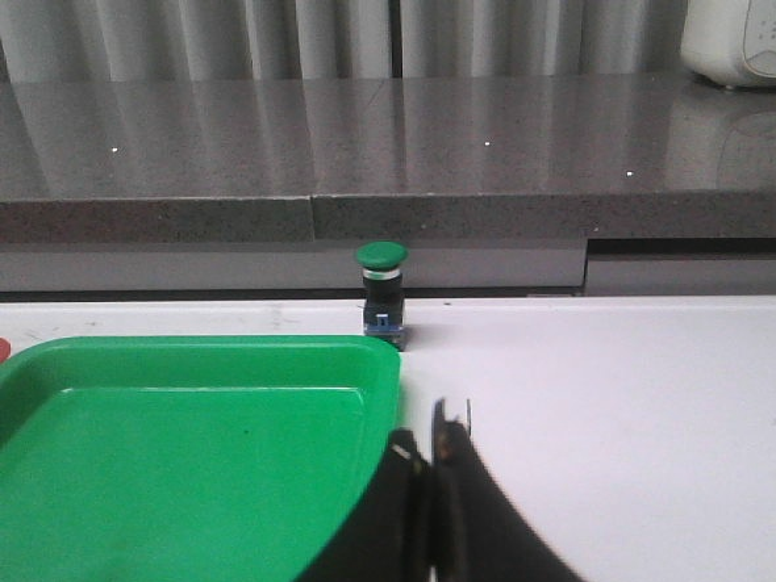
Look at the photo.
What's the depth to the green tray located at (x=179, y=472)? 371 mm
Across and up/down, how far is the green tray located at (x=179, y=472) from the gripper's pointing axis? left by 140 mm, then down by 151 mm
